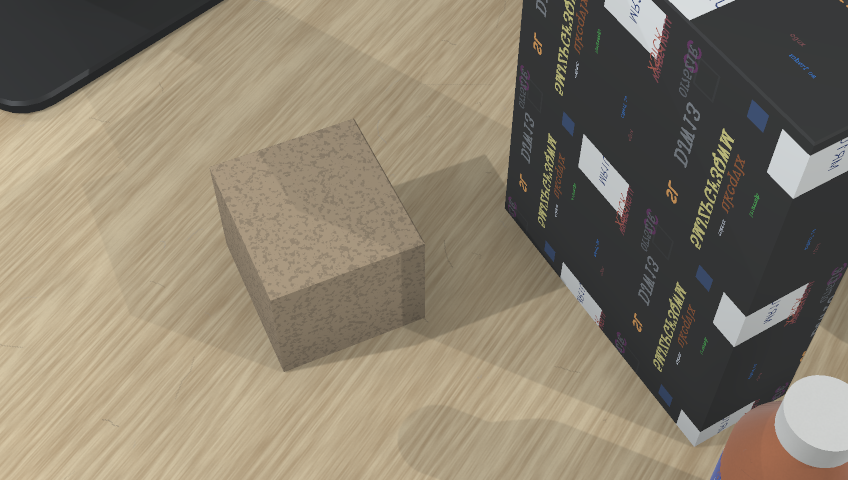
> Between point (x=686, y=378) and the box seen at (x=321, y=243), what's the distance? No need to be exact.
Approximately 17 centimetres
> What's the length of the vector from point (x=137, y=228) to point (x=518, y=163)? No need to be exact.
Approximately 20 centimetres
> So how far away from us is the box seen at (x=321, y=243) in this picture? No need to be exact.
Approximately 55 centimetres
